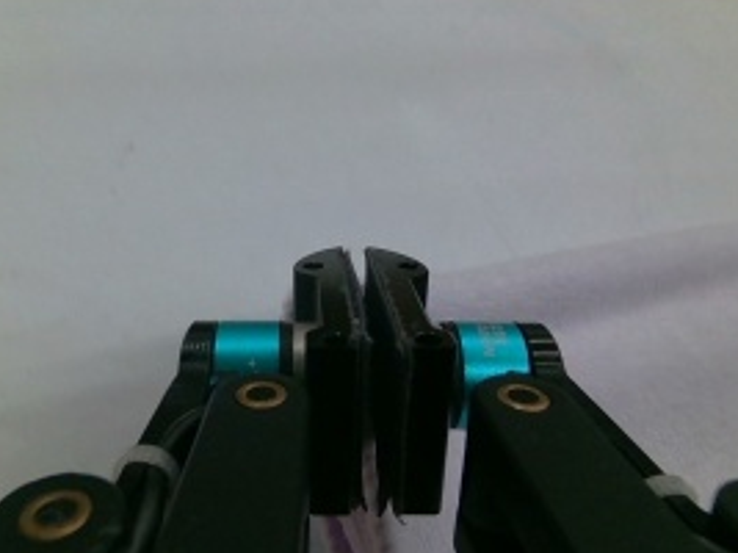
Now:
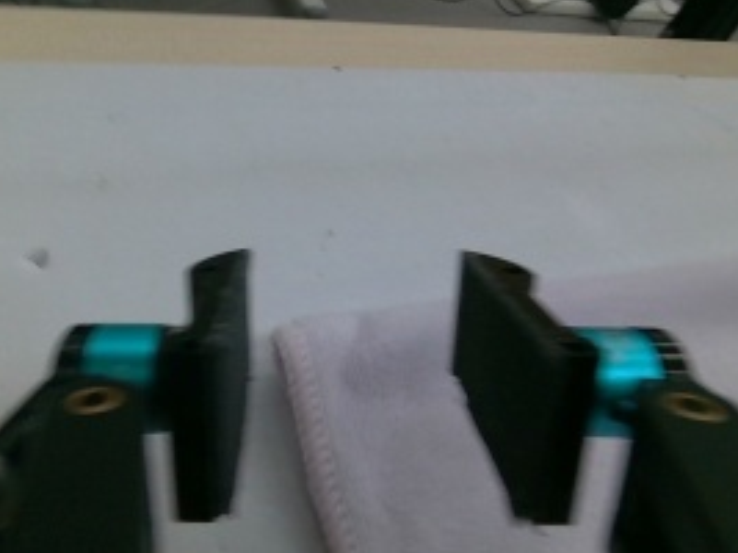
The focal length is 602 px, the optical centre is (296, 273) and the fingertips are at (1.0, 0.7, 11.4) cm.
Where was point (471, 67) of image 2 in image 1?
out of view
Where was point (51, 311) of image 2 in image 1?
out of view
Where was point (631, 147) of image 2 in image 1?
[475, 54]
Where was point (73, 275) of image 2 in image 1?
out of view
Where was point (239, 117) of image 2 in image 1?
[35, 25]
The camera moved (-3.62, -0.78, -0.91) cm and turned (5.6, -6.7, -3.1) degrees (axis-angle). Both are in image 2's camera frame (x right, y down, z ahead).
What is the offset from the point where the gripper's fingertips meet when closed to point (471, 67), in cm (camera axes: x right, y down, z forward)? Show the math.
Match in image 1: out of view, so can't triangulate
Depth ≈ 28.2 cm
Right of the camera = (x - centre x) * depth / focal length = (471 - 296) * 28.2 / 602 = 8.2 cm
Down from the camera = (y - centre y) * depth / focal length = (67 - 273) * 28.2 / 602 = -9.6 cm
Offset = (right, down, depth) - fingertips = (8.2, -9.6, 28.2) - (1.0, 0.7, 11.4) = (7.2, -10.3, 16.8) cm
If I closed now, would that point be between the fingertips? no
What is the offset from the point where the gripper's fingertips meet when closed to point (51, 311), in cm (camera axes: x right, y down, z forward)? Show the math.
Match in image 1: out of view, so can't triangulate
Depth ≈ 15.2 cm
Right of the camera = (x - centre x) * depth / focal length = (51 - 296) * 15.2 / 602 = -6.2 cm
Down from the camera = (y - centre y) * depth / focal length = (311 - 273) * 15.2 / 602 = 1.0 cm
Offset = (right, down, depth) - fingertips = (-6.2, 1.0, 15.2) - (1.0, 0.7, 11.4) = (-7.2, 0.3, 3.8) cm
If I closed now, would that point be between the fingertips? no
